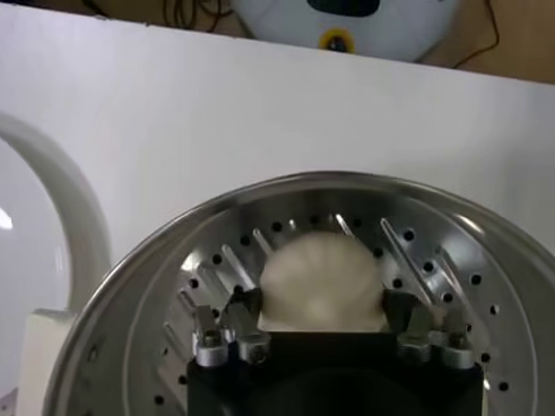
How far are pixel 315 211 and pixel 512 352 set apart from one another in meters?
0.163

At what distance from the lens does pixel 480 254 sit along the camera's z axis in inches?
9.10

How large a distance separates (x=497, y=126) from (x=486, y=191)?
0.226 feet

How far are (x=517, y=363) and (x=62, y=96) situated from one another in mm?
469

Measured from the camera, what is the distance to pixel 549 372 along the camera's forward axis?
21.6 cm

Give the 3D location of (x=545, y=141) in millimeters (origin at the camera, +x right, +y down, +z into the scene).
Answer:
(280, -69, 365)

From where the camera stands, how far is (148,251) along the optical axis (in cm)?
18.3

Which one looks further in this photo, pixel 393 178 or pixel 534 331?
pixel 534 331

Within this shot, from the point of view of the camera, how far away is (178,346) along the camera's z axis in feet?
0.849

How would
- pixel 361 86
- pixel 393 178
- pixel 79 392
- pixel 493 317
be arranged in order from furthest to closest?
pixel 361 86 > pixel 493 317 > pixel 79 392 > pixel 393 178

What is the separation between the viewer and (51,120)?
1.313 ft

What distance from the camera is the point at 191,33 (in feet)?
1.255

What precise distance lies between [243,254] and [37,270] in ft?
0.896

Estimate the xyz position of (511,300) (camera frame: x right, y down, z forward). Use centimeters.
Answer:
(15.5, 6.1, 23.2)

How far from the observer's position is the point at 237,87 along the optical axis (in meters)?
0.383

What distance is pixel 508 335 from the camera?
23.6cm

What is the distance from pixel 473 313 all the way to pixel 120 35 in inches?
16.11

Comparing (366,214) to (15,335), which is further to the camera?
(15,335)

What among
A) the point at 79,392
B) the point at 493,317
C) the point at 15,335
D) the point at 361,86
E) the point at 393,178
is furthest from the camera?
the point at 15,335

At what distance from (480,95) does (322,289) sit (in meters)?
0.286

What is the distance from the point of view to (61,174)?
0.405m

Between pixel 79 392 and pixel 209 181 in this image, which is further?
pixel 209 181

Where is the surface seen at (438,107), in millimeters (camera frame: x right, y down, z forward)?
(166, -104, 371)
